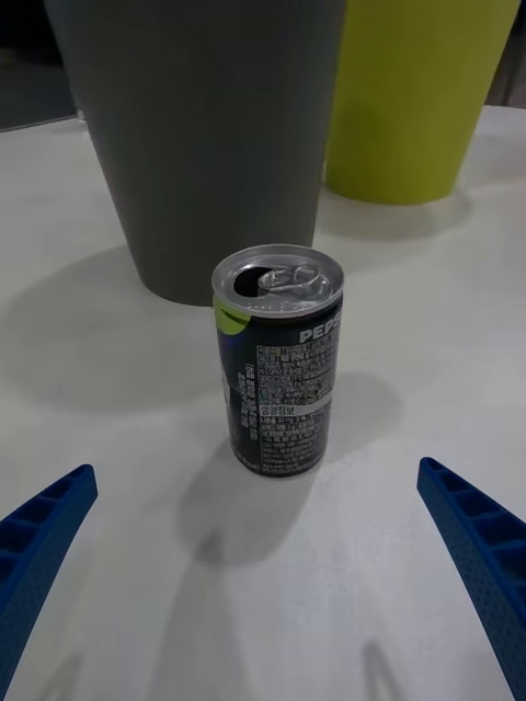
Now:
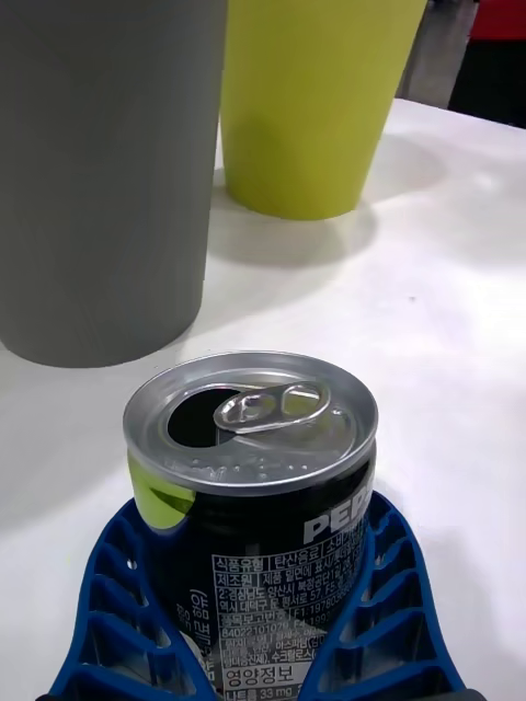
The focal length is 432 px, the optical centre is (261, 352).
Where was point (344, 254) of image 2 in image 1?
[437, 231]
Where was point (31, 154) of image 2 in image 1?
[203, 114]
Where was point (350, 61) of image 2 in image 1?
[447, 55]
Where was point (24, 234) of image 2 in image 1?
[188, 180]
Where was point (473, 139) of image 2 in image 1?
out of view
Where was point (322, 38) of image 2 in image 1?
[423, 36]
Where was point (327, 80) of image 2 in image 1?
[425, 73]
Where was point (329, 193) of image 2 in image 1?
[424, 179]
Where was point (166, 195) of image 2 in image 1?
[292, 152]
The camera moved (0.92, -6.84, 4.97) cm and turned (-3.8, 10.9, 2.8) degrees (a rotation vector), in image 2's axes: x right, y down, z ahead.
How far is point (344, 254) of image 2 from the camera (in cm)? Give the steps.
In image 1: (437, 231)
Lens distortion: small
Without the rotation = (437, 231) rotated by (3.8, -10.9, -2.8) degrees = (343, 201)
Shift in y = 201 - 254 = -53 px
Pixels from centre = 201 - 352 = -151 px
Depth = (focal length * move down - pixels from centre * move ahead) / shift = (432 * (-6.84) - (-151) * 4.97) / (-53) = (-2954.88 - (-750.47)) / (-53) = -2204.41 / (-53) = 41.6 cm
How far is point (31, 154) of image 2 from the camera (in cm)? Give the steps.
In image 1: (203, 114)
Lens distortion: small
Without the rotation = (203, 114) rotated by (3.8, -10.9, -2.8) degrees = (98, 68)
Shift in y = 68 - 154 = -86 px
Pixels from centre = 68 - 352 = -284 px
Depth = (focal length * move down - pixels from centre * move ahead) / shift = (432 * (-6.84) - (-284) * 4.97) / (-86) = (-2954.88 - (-1411.48)) / (-86) = -1543.4 / (-86) = 17.9 cm
